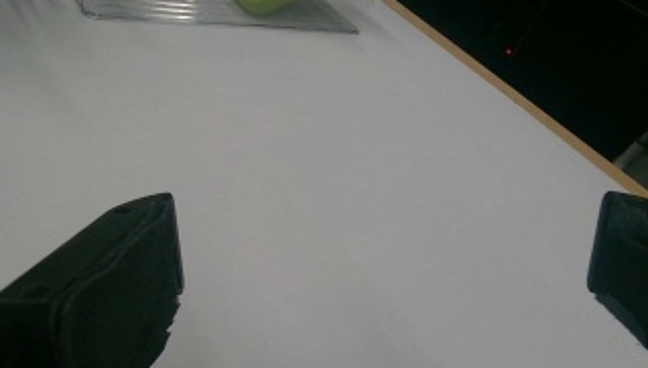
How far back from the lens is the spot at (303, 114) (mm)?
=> 298 mm
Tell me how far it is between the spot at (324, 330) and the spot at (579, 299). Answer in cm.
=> 16.8 cm
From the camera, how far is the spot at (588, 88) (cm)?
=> 154.5 cm
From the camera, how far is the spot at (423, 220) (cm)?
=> 25.9 cm
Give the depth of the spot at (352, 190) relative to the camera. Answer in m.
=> 0.256 m
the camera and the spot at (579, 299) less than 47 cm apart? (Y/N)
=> Y
